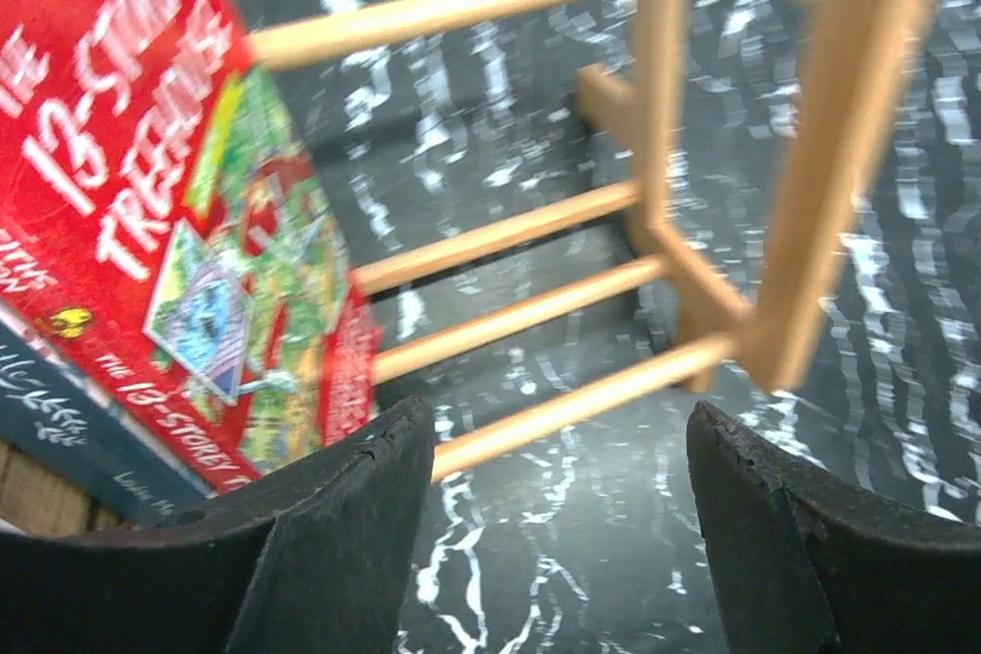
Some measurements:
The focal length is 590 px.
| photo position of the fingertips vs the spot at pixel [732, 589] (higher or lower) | higher |
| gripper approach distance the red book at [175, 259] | 0.023 meters |
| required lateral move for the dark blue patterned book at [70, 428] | left |
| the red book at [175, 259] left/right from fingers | left: 0.094 meters |
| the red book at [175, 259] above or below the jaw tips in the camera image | above |
